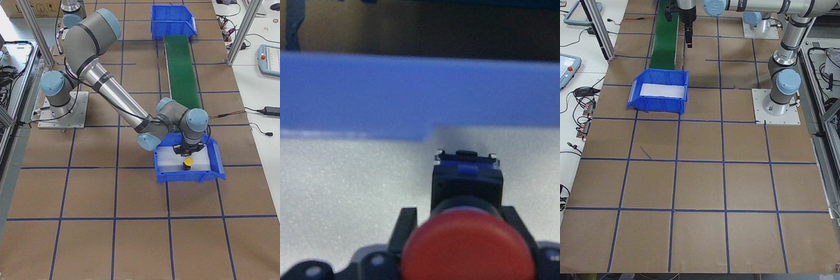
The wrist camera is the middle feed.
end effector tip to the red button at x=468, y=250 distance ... 5 centimeters
